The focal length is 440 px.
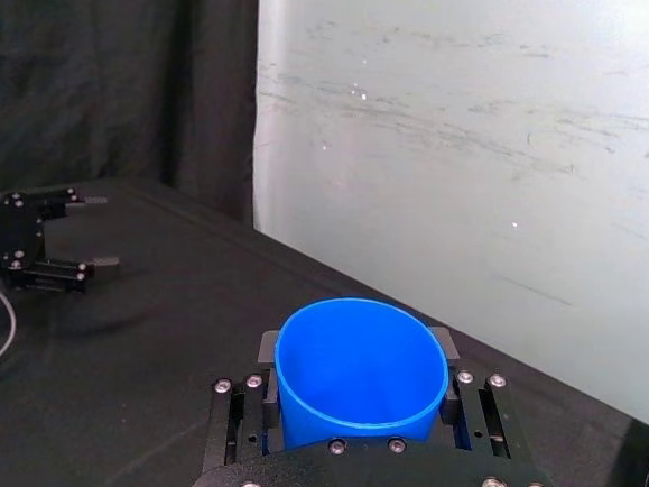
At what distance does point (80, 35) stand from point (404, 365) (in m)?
0.768

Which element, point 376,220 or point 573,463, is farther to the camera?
point 376,220

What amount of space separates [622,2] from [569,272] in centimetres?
33.8

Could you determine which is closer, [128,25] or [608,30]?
[608,30]

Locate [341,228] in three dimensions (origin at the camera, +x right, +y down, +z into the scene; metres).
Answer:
(0.035, -0.031, 0.914)

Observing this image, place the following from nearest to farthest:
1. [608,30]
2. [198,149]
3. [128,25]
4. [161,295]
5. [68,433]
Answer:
[68,433] → [161,295] → [608,30] → [128,25] → [198,149]

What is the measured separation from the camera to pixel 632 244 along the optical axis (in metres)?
0.557

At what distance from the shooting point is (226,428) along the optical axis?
14.5 centimetres

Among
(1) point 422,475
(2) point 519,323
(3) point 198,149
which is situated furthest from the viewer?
(3) point 198,149

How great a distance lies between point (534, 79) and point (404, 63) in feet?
0.704

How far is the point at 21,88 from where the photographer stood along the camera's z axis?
0.670 meters

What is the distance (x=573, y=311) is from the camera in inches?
24.70

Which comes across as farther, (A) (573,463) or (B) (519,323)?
(B) (519,323)

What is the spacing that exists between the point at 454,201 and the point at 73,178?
656 millimetres

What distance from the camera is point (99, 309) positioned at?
445mm

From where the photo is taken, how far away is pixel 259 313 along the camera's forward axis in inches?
18.28

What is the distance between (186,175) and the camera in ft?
3.021

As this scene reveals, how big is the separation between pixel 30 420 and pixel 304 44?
30.45 inches

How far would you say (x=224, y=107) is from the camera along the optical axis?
2.804ft

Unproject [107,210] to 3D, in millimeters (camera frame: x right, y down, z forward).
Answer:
(-336, -51, 681)

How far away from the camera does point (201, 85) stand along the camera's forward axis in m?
0.846

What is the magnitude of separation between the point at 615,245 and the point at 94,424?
2.025 ft

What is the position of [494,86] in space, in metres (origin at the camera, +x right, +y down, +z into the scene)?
(0.245, -0.225, 0.633)
